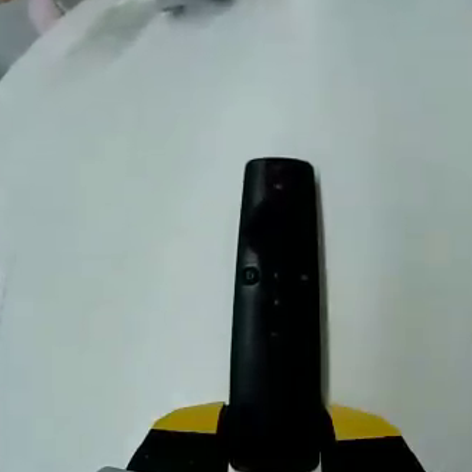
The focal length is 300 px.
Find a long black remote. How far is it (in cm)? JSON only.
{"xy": [274, 416], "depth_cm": 10.2}
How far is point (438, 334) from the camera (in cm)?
12.8
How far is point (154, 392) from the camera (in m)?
0.14
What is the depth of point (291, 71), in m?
0.21
